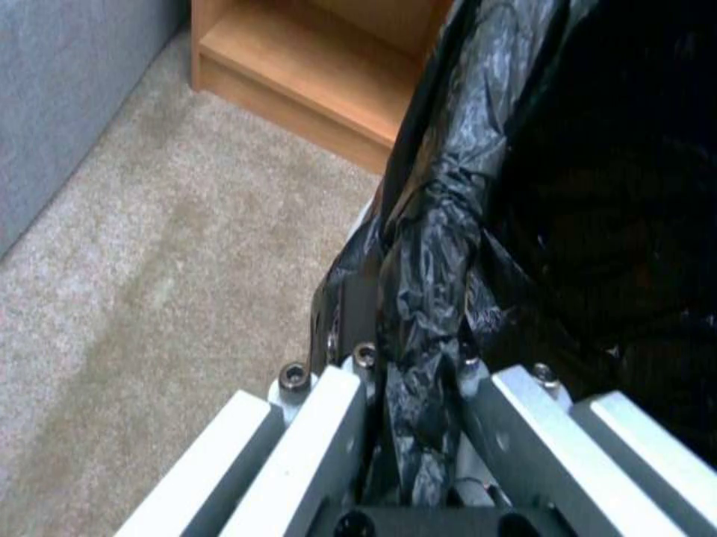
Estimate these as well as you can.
Of the point at [191, 134] and the point at [634, 318], the one nearer the lens is the point at [634, 318].
Between the point at [634, 318] and the point at [232, 306], the distance is 391mm.
Behind the point at [516, 377], at a greater camera distance, sits the point at [232, 306], by 355mm.
The point at [211, 347] lies at roughly 410mm from the camera.
The real-world distance between the point at [191, 134] and the point at [516, 377] is approximately 584mm.
The distance separating the point at [399, 341] and the point at [334, 223] is roughly 480mm.
